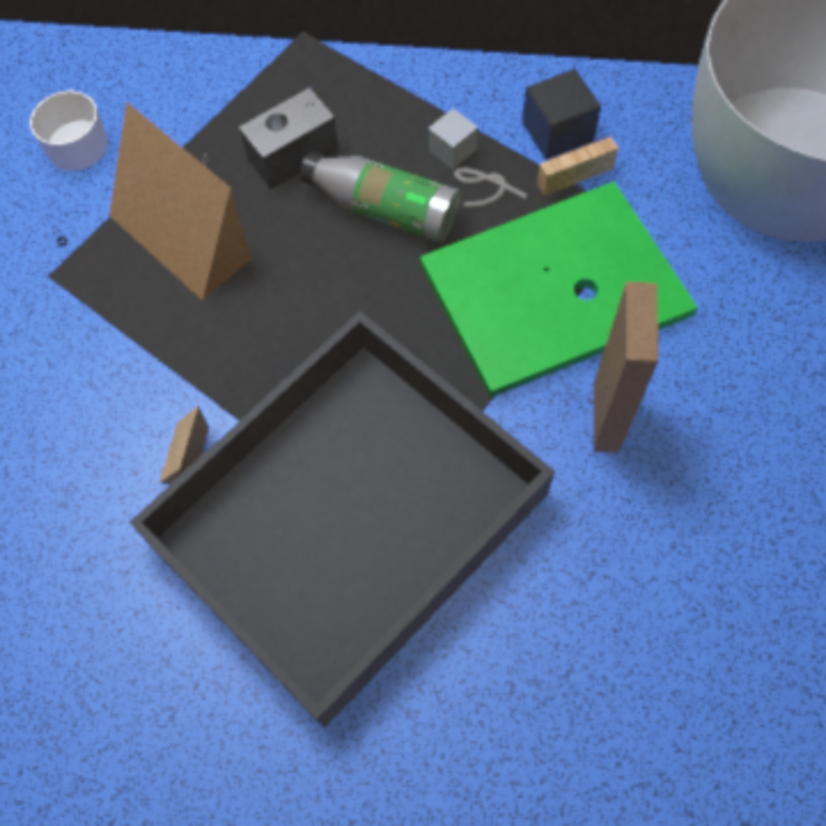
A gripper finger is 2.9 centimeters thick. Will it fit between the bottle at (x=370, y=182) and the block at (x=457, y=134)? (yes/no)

yes

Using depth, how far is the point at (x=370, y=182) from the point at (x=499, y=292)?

15.8 centimeters

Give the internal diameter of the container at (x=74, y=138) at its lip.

6.5 centimeters

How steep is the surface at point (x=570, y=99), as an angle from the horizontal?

0 degrees

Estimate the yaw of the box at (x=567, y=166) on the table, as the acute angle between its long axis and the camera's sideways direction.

23 degrees

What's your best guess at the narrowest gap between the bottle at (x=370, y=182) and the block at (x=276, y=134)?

1.0 centimeters

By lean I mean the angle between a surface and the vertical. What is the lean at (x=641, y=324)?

90 degrees

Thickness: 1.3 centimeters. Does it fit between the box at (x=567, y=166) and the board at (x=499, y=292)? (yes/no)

yes

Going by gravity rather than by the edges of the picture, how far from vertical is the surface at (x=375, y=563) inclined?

90 degrees

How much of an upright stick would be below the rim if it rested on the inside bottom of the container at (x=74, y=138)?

4.0 centimeters

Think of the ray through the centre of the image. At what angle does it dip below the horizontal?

65 degrees

